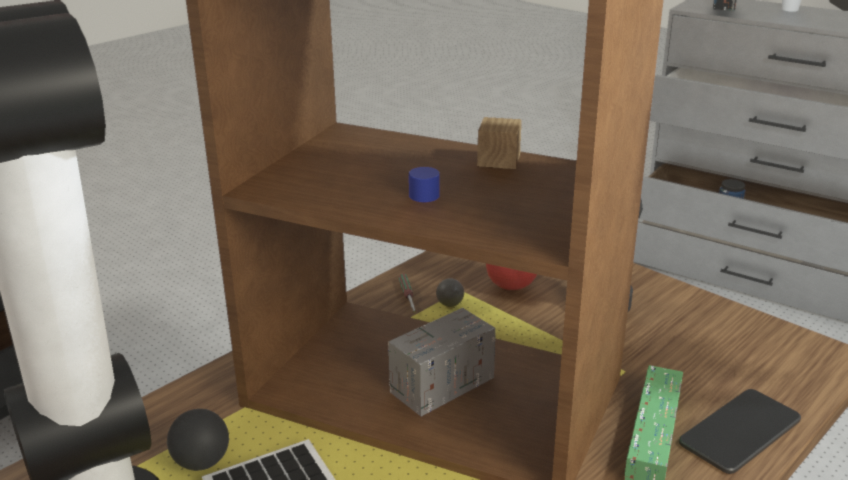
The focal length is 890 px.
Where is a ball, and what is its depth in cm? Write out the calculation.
Location: (198, 439)
Edge pixels: (167, 440), (228, 440)
Apparent size = 228 - 167 = 61 px
Physical size ~ 6.7 cm
Depth = focal length * physical size / apparent size = 890 * 6.7 / 61 = 97.8 cm
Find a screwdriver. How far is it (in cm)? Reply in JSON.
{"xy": [407, 289], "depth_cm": 136.5}
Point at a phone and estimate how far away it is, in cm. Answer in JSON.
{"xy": [739, 430], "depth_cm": 107.9}
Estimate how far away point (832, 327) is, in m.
2.61
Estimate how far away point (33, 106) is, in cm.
63.8
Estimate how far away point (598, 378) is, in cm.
103.2
